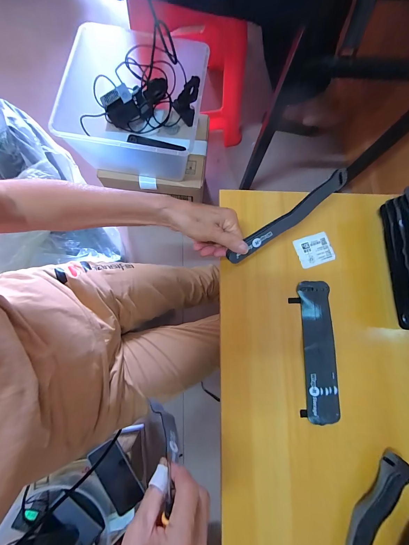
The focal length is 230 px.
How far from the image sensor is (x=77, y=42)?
1.766 ft

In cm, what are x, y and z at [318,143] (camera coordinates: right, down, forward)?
(49.5, -56.0, 101.7)

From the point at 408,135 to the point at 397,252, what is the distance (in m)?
0.565

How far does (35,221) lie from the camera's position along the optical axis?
0.975ft

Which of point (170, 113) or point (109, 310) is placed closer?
point (109, 310)

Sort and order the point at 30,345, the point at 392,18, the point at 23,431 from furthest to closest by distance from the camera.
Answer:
1. the point at 392,18
2. the point at 30,345
3. the point at 23,431

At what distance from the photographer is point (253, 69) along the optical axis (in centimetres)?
90.1

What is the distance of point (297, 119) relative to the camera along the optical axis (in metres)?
0.941

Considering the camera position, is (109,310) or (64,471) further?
(64,471)

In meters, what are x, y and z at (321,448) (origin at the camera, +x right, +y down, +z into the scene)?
(0.188, 0.284, 0.378)

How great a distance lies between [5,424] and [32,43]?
188.9 centimetres

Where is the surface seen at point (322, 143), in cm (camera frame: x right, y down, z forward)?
(51.0, -55.7, 101.5)

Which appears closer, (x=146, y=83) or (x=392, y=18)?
(x=392, y=18)

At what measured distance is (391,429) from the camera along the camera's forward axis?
36.9 cm

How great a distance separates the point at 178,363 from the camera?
1.496 feet

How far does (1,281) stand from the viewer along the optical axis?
1.195ft

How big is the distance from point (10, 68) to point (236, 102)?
4.403 feet

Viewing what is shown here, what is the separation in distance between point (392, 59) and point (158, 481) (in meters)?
0.805

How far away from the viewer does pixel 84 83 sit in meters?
0.600

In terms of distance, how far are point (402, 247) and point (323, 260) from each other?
11.3 cm

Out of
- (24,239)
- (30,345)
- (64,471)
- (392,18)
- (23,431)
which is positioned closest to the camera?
(23,431)

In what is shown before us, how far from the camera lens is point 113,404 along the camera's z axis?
0.396 meters

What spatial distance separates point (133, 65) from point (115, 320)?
0.615 metres
